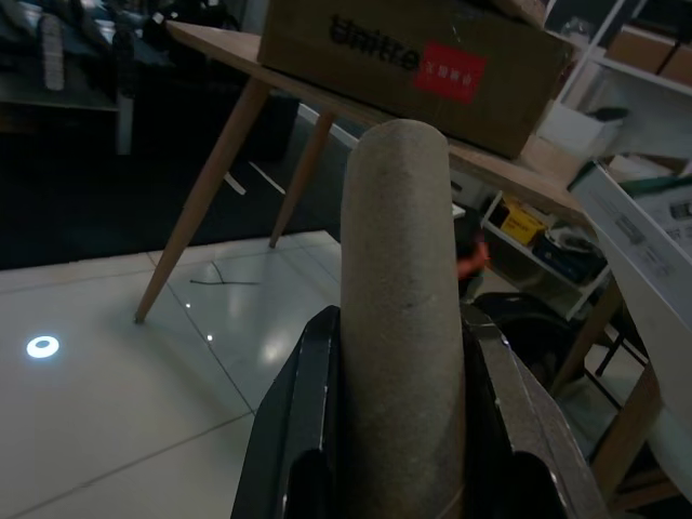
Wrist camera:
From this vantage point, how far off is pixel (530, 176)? 0.710 metres
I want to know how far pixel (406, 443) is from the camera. 0.069 metres
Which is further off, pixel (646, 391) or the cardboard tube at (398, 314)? pixel (646, 391)
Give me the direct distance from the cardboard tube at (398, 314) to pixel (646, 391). 0.844 metres
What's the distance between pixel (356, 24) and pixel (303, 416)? 0.706 metres
